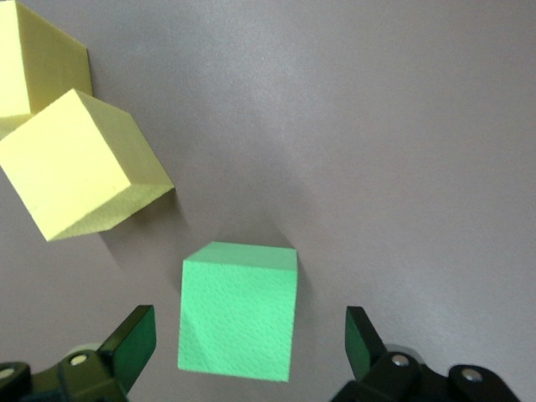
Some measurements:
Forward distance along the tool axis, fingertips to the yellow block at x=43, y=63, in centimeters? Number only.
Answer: 4.1
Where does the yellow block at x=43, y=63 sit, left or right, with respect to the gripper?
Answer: left
